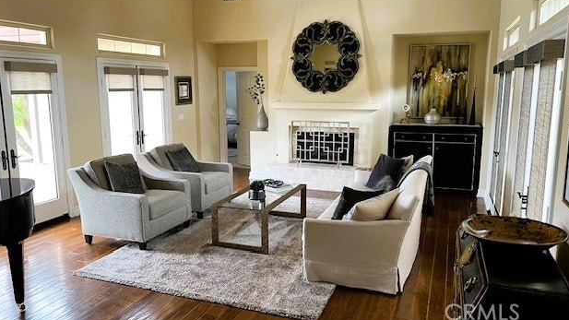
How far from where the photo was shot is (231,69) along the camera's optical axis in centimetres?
889

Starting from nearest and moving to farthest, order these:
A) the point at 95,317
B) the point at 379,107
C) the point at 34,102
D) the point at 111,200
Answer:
the point at 95,317
the point at 111,200
the point at 34,102
the point at 379,107

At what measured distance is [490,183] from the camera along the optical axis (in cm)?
617

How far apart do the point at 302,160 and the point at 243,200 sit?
2.92m

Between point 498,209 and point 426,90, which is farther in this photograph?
point 426,90

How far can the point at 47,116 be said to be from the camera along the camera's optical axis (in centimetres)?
541

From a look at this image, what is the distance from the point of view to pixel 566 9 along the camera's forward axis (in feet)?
8.64

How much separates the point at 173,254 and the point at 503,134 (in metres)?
3.99

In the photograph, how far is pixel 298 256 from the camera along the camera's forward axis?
4.24 meters

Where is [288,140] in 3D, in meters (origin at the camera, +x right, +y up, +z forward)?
(0.07, 0.35, 7.61)

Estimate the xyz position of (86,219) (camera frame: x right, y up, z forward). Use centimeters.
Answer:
(-215, -65, 463)

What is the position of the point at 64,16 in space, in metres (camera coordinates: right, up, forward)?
(-2.84, 1.85, 5.52)

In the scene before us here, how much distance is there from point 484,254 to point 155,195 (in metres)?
3.60

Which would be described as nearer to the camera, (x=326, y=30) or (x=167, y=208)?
(x=167, y=208)

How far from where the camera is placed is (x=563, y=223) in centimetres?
244

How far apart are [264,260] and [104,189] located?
191 centimetres

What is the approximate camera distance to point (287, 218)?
5.50m

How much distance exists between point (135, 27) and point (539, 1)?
18.1ft

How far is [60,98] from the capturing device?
5519 mm

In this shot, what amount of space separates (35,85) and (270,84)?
376 centimetres

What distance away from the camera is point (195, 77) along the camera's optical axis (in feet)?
27.2

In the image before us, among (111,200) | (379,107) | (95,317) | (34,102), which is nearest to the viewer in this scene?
(95,317)

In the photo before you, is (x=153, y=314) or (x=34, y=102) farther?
(x=34, y=102)
